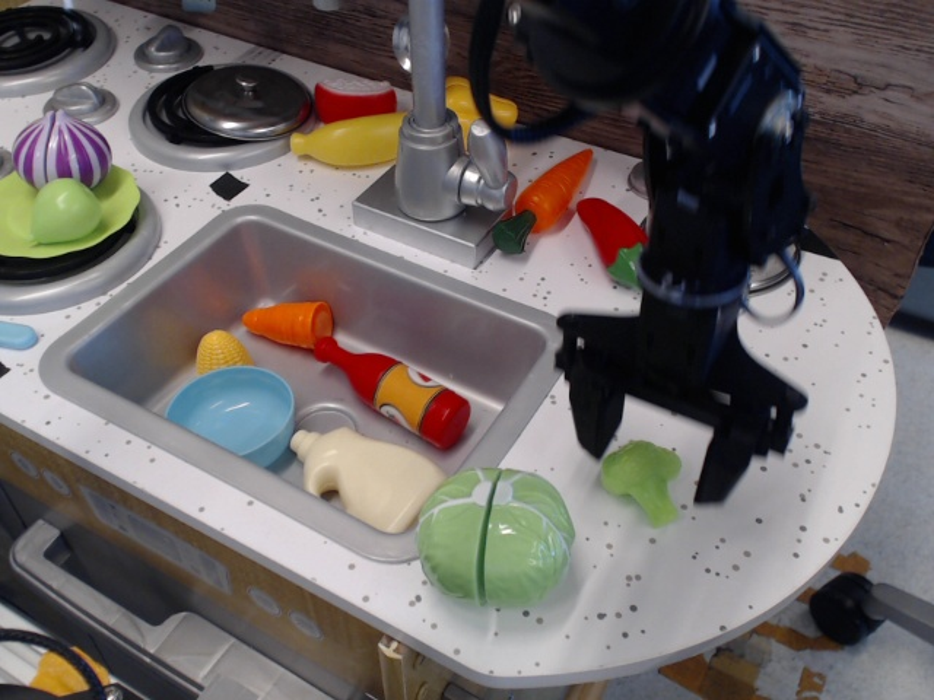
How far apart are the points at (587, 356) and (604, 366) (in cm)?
1.0
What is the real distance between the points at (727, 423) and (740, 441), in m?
0.010
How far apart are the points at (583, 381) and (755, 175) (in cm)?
12.6
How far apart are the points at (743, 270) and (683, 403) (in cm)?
6.6
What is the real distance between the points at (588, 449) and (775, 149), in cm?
17.1
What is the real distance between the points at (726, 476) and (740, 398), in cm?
3.9
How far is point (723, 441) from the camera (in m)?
0.347
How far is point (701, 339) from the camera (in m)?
0.325
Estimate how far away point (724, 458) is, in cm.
35.3
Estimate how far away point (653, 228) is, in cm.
31.1
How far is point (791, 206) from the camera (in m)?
0.298
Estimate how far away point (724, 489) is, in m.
0.365
